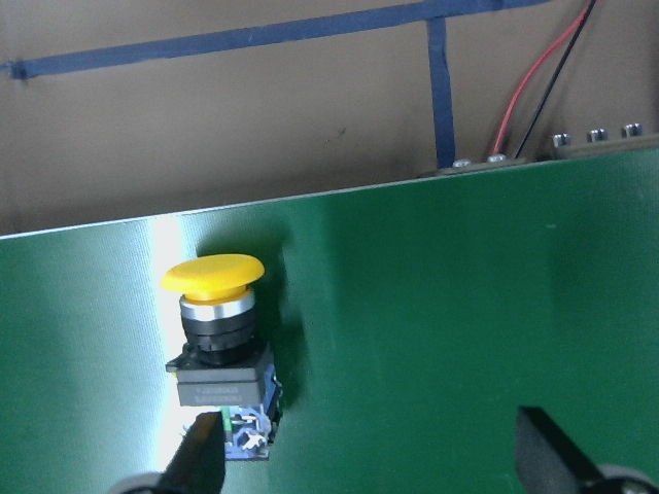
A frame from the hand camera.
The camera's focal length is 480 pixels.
Input: How far apart, point to point, are the point at (542,310) and the point at (197,307) (mm)?
Output: 141
Input: closest to cam between the point at (265,277) and the point at (232,199)?
Output: point at (265,277)
Input: Let me know the depth of the point at (454,385). Report lengths in mm.
Output: 207
Input: What's the length of the vector from the point at (200,288) to the point at (265,277) (mm)?
Output: 33
Input: How far does the camera sit from the point at (197,307) (mm)?
Output: 183
Input: What is the depth value of the point at (200,288) (mm)?
Output: 181
Input: Estimate the camera's range to the point at (542,310). Report lengths in mm.
Output: 201
Input: If I'm looking through this camera, how far away is the point at (208,293) (mm)?
Output: 185
